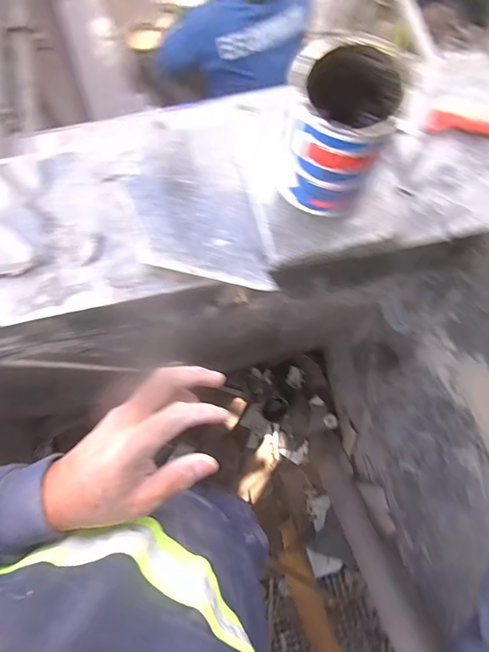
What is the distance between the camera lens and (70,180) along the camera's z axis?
1.405 ft

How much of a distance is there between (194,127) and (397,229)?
33.51 inches

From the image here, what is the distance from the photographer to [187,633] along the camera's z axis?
0.239 m

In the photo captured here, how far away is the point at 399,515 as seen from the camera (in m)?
1.034

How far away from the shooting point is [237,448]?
4.581 feet

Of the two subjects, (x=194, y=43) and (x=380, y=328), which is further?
(x=194, y=43)

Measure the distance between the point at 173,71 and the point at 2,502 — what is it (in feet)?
4.767

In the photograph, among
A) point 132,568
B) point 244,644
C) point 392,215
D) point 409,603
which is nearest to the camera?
point 132,568

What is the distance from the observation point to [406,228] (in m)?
0.403

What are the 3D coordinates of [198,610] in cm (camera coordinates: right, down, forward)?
(-3.3, 20.6, 26.7)

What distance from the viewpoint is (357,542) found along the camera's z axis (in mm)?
1244

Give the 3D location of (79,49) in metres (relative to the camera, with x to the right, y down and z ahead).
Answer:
(-0.915, -1.530, 2.038)

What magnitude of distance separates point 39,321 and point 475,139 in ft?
1.776

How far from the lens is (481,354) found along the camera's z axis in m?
0.517

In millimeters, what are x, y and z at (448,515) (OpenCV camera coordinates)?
(422, 391, 762)

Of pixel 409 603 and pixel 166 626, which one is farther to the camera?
pixel 409 603

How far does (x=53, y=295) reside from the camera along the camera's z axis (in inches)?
15.76

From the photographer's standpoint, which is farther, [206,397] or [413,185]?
[206,397]

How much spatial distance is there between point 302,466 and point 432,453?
648 mm

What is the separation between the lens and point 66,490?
26.1 cm

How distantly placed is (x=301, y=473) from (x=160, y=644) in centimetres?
120.9

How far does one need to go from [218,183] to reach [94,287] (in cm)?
18.2

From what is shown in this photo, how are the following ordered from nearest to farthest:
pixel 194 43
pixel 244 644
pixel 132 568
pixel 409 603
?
pixel 132 568 → pixel 244 644 → pixel 409 603 → pixel 194 43
